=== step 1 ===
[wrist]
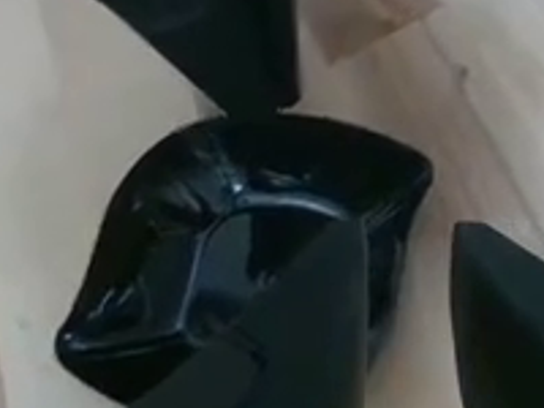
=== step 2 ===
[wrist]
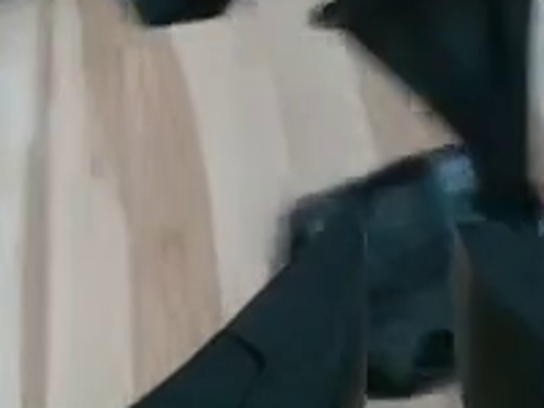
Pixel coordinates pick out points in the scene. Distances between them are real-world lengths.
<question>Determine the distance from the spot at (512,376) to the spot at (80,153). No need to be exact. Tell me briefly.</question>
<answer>Somewhere around 432 mm.</answer>
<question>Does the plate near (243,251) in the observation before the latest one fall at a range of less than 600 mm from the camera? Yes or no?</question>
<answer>yes</answer>
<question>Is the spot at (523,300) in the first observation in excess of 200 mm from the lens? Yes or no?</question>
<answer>no</answer>
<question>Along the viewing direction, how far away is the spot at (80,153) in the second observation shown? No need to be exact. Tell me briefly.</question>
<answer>The depth is 495 mm.</answer>
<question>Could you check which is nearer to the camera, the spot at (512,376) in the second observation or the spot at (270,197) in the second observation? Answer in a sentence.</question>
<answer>The spot at (512,376) in the second observation is nearer the lens.</answer>
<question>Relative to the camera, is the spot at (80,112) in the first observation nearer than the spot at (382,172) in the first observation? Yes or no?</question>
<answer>no</answer>
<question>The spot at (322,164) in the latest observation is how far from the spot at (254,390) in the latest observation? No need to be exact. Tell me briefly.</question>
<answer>Best guess: 372 mm.</answer>
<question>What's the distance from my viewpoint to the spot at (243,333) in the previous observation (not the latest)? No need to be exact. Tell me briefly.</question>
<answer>77 mm.</answer>
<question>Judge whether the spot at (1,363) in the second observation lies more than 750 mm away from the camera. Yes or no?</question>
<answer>no</answer>
